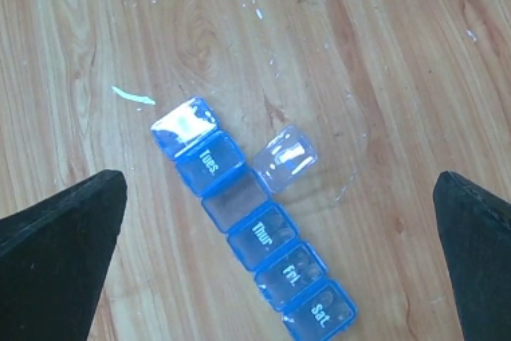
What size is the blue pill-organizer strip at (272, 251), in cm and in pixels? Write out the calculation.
Real span ≈ 17.0 cm
Edges: (170, 111), (334, 335)
Apparent span = √((334 − 170)² + (335 − 111)²) = 278 px
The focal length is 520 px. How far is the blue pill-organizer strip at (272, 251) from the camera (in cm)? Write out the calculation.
Depth = focal length × real span / apparent span = 520 × 17.0 / 278 = 31.8 cm
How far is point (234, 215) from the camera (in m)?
0.33
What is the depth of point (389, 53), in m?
0.37
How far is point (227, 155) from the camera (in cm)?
33.1
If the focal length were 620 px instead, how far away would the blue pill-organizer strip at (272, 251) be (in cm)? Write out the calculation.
Depth = focal length × real span / apparent span = 620 × 17.0 / 278 = 37.9 cm
